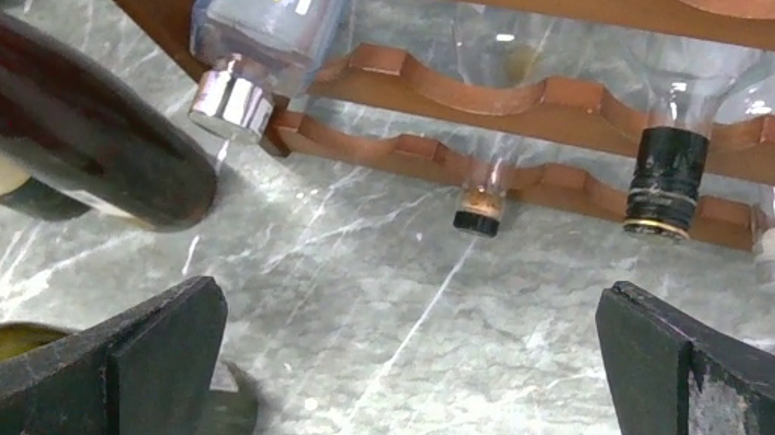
> Scanning the photo bottom row first and moving up, which gets encountered earlier, the black cap at (660,194) or the likeliest wine bottle at (47,111)?
the black cap
> Does a tool sliding straight from the black cap at (660,194) to the likeliest wine bottle at (47,111) move toward the image's left edge?
yes
> Does a push to the right in the image carry the silver cap at (228,112) away from or toward the likeliest wine bottle at (47,111)?
away from
> Scanning this image right to left, as in Arabic, would you reach the black cap at (660,194) after or before the centre?
before
